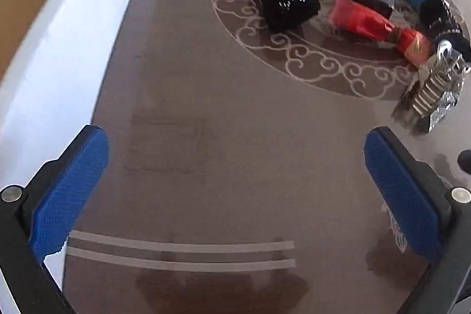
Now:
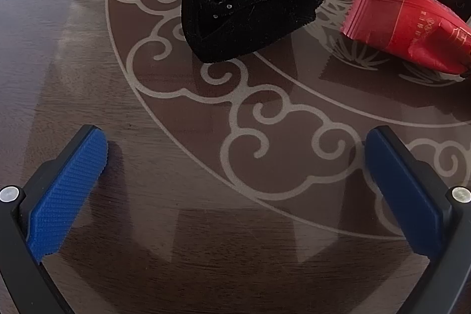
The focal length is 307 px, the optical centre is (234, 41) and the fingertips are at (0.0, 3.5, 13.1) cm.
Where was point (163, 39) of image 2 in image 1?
[251, 27]
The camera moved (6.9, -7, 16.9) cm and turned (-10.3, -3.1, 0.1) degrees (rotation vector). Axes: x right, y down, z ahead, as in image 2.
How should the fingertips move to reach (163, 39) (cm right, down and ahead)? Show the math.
Same point in image 1: (251, 27)
Lens distortion: small
With the camera's turn undone = (251, 27) rotated by (10.3, 3.1, -0.1) degrees = (268, -30)
Shift in x = 268 - 163 = 105 px
Pixels from centre = 268 - 234 = 34 px
Depth = (focal length · move right - pixels from centre · move ahead) / shift = (307 · 6.9 - 34 · 16.9) / 105 = (2118.3 - 574.6) / 105 = 1543.7 / 105 = 14.7 cm
Right of the camera = (x - centre x) · depth / focal length = (163 - 234) · 14.7 / 307 = -3.4 cm
Down from the camera = (y - centre y) · depth / focal length = (39 - 41) · 14.7 / 307 = -0.1 cm
From the fingertips = (right, down, depth) - fingertips = (-3.4, -0.1, 14.7) - (0.0, 3.5, 13.1) = (-3.4, -3.6, 1.6) cm
Is that point where the fingertips would close? no
